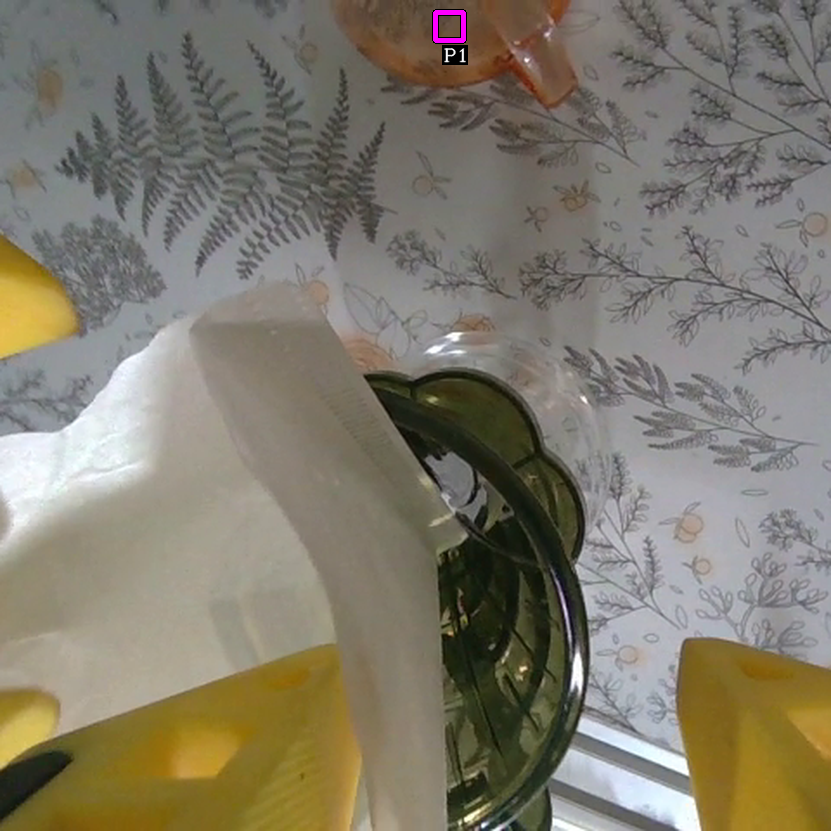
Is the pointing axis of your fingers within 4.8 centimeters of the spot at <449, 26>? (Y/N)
N.
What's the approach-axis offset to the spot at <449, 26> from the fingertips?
24.3 centimeters.
